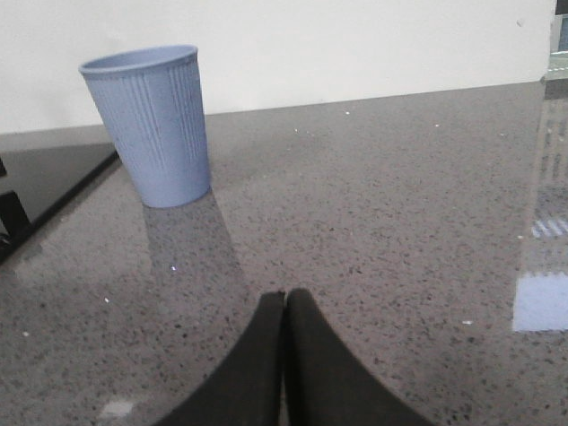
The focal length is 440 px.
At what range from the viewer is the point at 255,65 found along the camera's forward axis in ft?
1.748

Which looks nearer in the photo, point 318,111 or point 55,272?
point 55,272

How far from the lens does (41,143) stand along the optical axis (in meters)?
0.537

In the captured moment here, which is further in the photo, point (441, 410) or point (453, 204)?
point (453, 204)

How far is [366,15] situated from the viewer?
0.494 metres

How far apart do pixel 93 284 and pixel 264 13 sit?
14.64 inches

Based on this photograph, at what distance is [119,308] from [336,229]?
0.137 m

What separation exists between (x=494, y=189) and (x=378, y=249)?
108 millimetres

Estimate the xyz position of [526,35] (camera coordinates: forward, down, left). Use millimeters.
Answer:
(491, -200, -272)

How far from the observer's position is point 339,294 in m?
0.228

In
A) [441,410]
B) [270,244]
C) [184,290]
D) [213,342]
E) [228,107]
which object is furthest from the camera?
[228,107]

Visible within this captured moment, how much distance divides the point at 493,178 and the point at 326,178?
123mm

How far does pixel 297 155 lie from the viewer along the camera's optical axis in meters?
0.409

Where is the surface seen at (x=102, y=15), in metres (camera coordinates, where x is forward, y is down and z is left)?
(0.520, -0.233, 0.214)

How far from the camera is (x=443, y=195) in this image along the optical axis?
1.003 feet

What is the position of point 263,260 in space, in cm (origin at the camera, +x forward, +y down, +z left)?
(26.4, 2.8, 1.2)

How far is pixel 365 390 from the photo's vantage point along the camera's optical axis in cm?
7.1

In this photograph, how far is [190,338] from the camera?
0.214 meters

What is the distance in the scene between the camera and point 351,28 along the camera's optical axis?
502 millimetres

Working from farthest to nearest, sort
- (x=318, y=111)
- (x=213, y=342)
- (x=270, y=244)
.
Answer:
1. (x=318, y=111)
2. (x=270, y=244)
3. (x=213, y=342)

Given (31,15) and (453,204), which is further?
(31,15)

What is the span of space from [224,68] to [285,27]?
8.9 centimetres

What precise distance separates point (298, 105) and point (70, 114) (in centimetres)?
30.1
